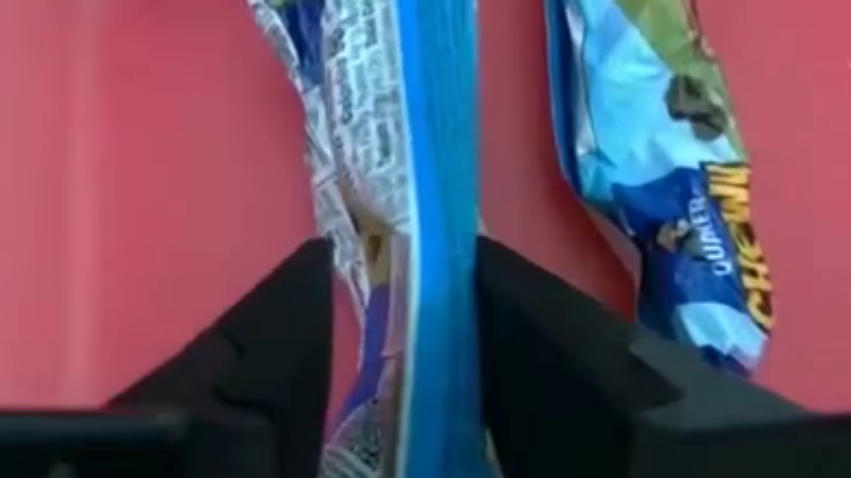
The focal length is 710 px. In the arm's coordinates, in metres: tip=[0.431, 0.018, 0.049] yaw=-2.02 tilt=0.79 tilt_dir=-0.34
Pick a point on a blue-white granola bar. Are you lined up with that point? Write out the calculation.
Blue-white granola bar: at (393, 162)
Going straight down, the gripper lands at: (397, 262)
Gap right in the picture ~ 0.000 m
Gap up in the picture ~ 0.009 m
Picture right, in the arm's axes = (cos(yaw), sin(yaw)) = (cos(-2.02), sin(-2.02)) = (-0.434, -0.901)
Picture up, in the arm's axes = (-sin(yaw), cos(yaw)) = (0.901, -0.434)
Move = gap right * picture right + gap up * picture up = 0.000 * (-0.434, -0.901) + 0.009 * (0.901, -0.434) = (0.008, -0.004) m
Goal = tip + move = (0.431, 0.018) + (0.008, -0.004) = (0.439, 0.014) m
Distance to move = sqrt(0.008**2 + (-0.004)**2) = 0.009 m
Lined up (within 0.02 m)? 0.009 < 0.02, so yes
